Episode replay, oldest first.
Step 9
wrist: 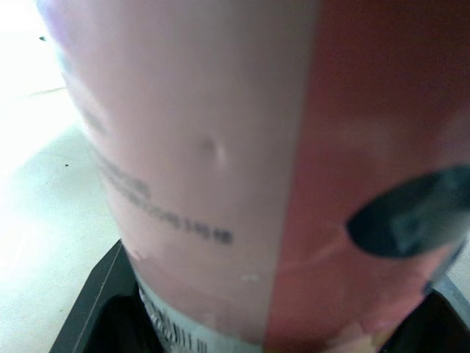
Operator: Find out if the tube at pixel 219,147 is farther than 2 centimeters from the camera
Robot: yes
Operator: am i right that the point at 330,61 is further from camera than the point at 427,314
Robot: no
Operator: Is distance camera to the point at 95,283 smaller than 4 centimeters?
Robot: no
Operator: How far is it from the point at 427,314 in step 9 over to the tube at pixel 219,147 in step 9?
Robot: 6.0 centimeters
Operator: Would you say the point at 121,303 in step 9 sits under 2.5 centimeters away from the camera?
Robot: no
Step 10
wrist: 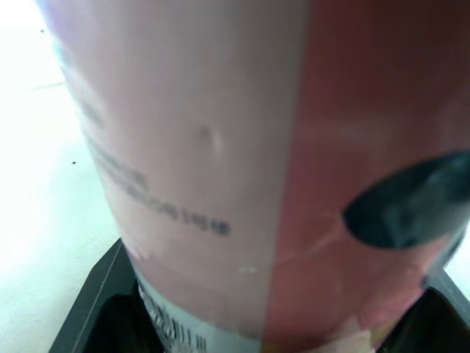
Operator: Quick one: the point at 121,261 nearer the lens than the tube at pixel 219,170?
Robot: no
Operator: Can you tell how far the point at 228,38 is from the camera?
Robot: 3.8 centimeters
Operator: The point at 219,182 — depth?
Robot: 4.6 centimeters
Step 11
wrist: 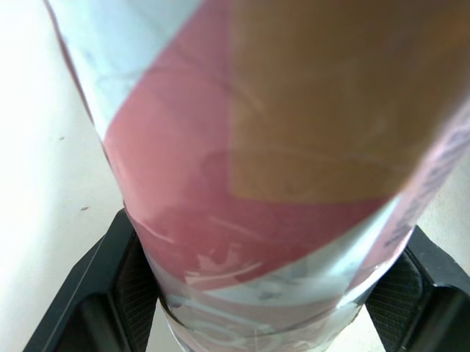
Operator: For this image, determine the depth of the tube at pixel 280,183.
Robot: 4.8 centimeters
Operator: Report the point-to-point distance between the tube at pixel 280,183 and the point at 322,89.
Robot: 1.6 centimeters
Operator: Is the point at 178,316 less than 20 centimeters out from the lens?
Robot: yes
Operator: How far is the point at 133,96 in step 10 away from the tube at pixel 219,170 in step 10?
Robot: 1.8 centimeters
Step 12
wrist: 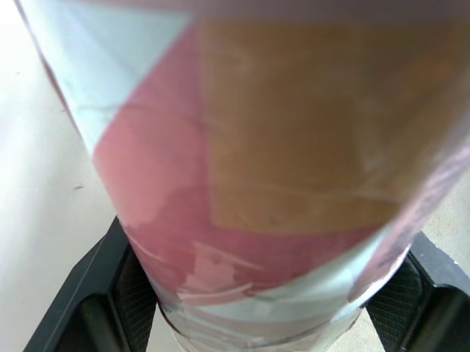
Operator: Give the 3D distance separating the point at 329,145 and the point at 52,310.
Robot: 6.2 centimeters
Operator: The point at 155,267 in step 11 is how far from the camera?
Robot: 6.5 centimeters
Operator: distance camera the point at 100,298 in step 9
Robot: 6.1 centimeters
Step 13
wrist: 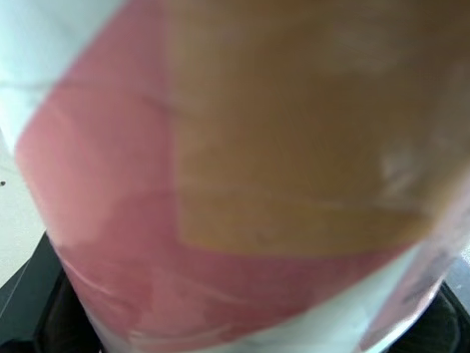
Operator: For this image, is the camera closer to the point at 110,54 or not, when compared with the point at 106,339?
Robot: yes
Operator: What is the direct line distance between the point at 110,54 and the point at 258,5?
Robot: 1.5 centimeters
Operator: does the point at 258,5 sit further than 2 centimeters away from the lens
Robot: yes
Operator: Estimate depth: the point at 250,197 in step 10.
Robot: 4.7 centimeters
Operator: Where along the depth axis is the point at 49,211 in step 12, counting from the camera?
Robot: 13.0 centimeters
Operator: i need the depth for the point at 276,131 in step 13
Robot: 4.0 centimeters
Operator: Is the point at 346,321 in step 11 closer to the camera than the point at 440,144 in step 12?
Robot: no
